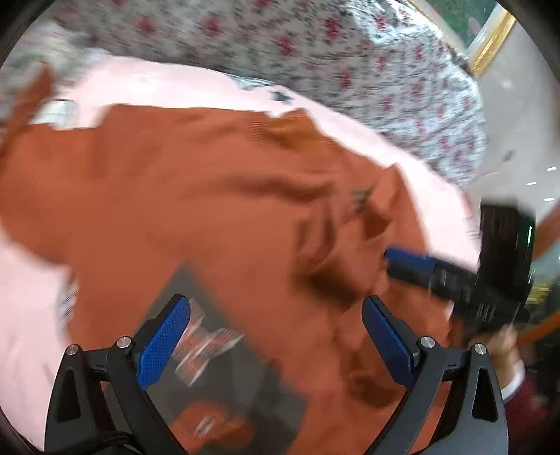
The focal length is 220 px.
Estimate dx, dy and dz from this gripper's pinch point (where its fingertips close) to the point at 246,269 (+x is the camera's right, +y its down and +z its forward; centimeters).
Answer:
(-2.4, -0.7, 4.6)

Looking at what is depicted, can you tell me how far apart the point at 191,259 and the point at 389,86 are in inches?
21.06

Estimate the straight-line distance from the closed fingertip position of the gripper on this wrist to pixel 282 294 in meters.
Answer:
0.05

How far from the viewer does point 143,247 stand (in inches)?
5.90

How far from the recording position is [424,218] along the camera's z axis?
371mm

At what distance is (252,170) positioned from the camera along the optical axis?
0.741ft

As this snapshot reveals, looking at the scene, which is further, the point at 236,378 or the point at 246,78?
the point at 246,78

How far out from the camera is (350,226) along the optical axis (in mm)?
255

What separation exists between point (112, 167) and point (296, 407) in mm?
274

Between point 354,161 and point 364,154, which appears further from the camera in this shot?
point 364,154

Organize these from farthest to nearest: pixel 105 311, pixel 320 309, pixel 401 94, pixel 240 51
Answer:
pixel 401 94 → pixel 240 51 → pixel 320 309 → pixel 105 311

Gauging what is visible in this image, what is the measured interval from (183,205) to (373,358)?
23.6 centimetres

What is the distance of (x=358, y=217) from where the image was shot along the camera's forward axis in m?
0.28

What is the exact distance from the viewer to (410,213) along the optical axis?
1.089 feet

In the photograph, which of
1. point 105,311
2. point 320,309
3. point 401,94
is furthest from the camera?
point 401,94

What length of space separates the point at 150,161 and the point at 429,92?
2.138 ft

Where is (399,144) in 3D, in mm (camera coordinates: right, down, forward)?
(340, -253, 488)

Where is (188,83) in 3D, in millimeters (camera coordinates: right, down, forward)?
(-139, -245, 263)

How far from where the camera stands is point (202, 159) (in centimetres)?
20.8

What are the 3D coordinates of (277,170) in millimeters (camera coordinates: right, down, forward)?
(1, -76, 242)

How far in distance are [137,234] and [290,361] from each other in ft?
0.53

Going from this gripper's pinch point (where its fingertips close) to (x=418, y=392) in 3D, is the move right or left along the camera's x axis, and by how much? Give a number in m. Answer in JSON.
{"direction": "right", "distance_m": 0.043}

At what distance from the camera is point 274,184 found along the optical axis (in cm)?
23.2

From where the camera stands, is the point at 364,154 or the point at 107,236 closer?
the point at 107,236

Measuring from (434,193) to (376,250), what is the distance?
15.43 inches

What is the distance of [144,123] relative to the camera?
187 mm

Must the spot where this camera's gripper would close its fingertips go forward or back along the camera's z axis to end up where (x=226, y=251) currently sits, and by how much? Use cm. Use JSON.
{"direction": "forward", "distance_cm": 4.7}
